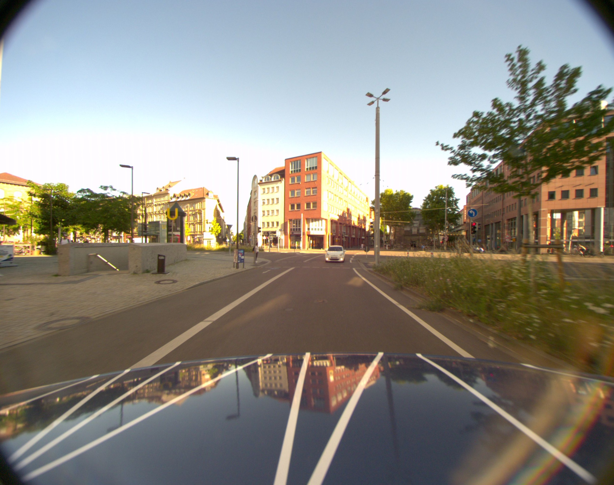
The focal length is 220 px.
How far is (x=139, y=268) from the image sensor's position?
9.74m

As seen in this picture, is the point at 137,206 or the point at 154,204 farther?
the point at 154,204

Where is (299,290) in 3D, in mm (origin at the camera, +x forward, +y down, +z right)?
(7651, 1615, -302)

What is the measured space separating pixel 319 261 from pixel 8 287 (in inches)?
668

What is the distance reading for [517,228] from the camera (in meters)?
40.6

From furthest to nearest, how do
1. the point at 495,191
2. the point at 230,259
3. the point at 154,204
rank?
the point at 154,204, the point at 230,259, the point at 495,191

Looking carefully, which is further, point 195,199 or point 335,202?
point 195,199

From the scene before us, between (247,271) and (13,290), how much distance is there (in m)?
8.88

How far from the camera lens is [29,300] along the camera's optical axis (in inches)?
242

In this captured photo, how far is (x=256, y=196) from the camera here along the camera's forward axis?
191 feet

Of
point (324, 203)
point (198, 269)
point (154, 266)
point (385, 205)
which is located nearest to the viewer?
point (154, 266)

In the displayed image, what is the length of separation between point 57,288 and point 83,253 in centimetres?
297

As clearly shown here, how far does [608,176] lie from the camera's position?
30.6 meters

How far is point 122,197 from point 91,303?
22.9m

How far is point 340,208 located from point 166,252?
51817mm

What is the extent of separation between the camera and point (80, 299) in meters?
6.49

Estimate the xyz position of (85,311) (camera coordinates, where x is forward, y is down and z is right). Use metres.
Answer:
(5.56, 1.71, -5.76)

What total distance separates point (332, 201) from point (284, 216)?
1281 centimetres

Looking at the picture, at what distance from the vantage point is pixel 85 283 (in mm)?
8203

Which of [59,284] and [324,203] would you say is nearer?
[59,284]

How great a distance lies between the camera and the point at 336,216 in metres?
57.3

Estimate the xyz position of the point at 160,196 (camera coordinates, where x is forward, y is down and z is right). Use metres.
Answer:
(77.96, -17.31, -53.58)

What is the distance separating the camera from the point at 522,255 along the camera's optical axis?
4688mm
